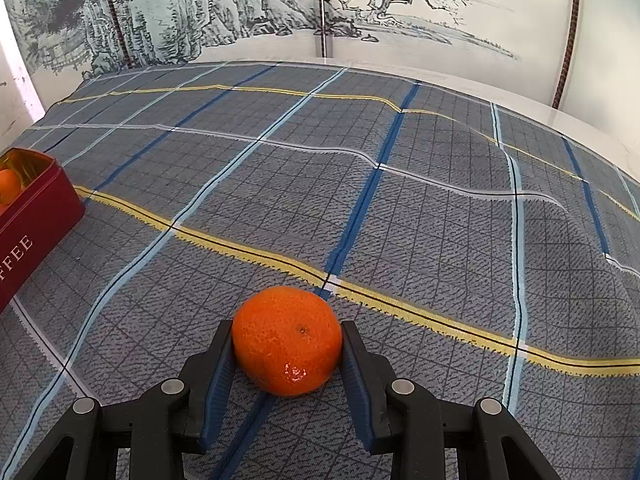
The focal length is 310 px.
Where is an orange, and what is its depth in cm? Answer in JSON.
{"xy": [287, 338], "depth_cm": 9.8}
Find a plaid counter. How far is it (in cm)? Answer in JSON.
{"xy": [433, 235], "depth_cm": 16.1}
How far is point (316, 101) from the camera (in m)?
0.291
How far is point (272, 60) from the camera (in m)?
0.422
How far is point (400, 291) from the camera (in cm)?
14.1
